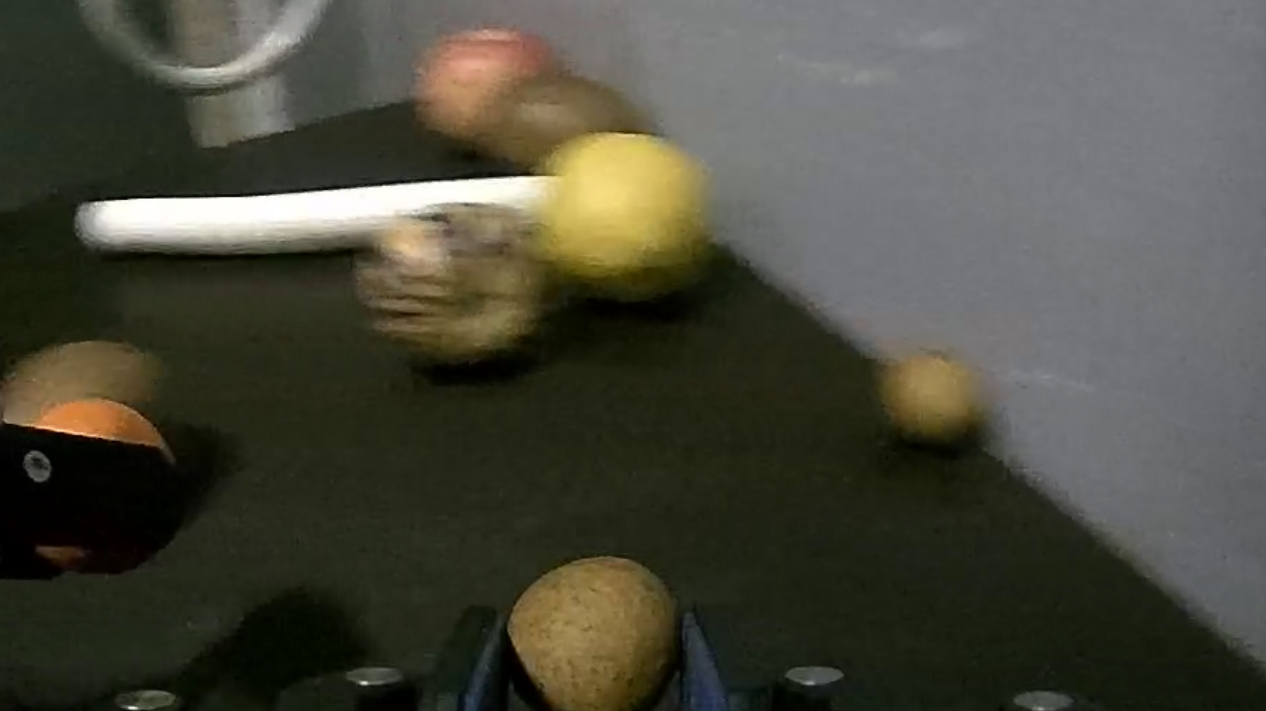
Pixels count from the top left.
What's the actual width across the round yellow lemon at pixel (624, 214)? Report lengths in meters.
0.052
